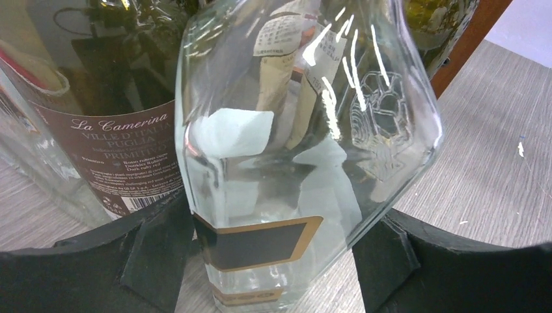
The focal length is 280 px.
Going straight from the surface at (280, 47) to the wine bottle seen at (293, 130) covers 2.2 centimeters.
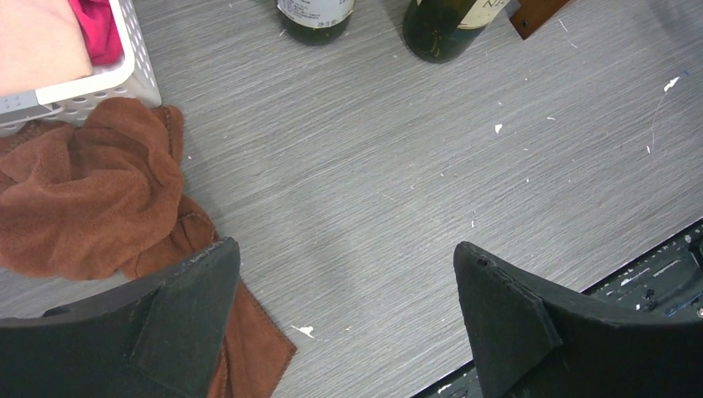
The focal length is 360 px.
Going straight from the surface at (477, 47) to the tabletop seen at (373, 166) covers 17.8 centimeters.
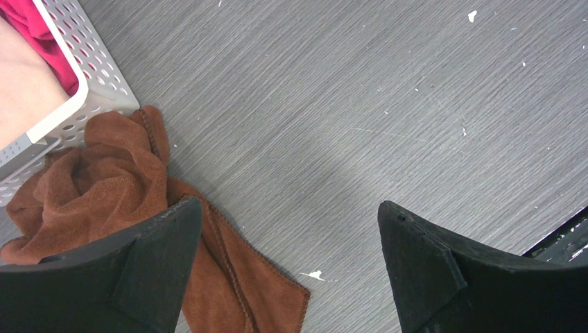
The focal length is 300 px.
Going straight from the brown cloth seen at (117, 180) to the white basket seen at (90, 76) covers 8.9 centimeters.
